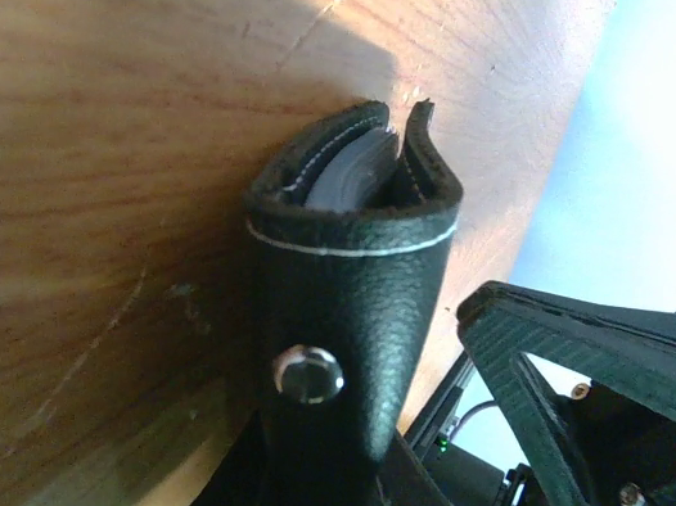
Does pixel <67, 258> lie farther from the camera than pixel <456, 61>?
nope

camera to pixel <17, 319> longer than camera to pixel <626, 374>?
nope

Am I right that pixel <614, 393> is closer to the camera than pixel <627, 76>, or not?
yep

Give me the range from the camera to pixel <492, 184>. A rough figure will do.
28 cm

